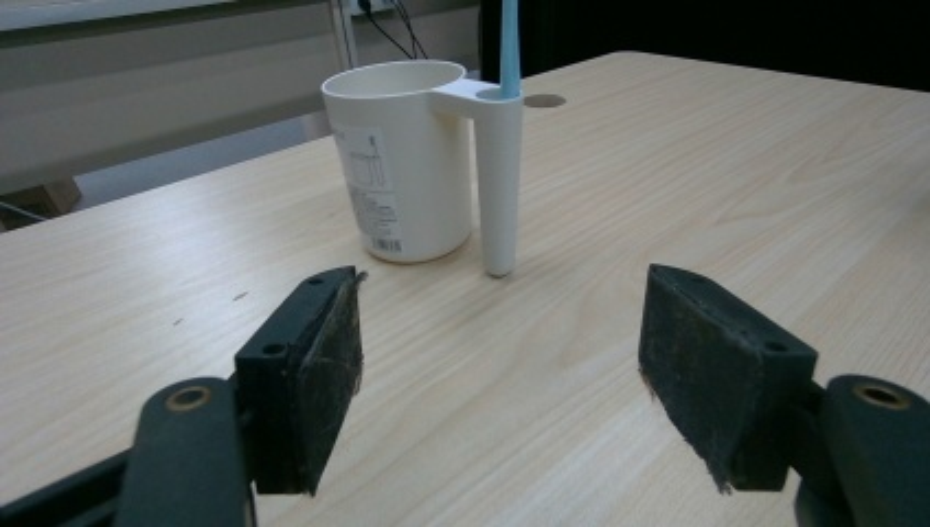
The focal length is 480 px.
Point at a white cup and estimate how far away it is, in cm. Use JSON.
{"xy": [398, 104], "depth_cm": 21.8}
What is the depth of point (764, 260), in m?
0.258
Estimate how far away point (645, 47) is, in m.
1.265
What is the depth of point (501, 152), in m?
0.212
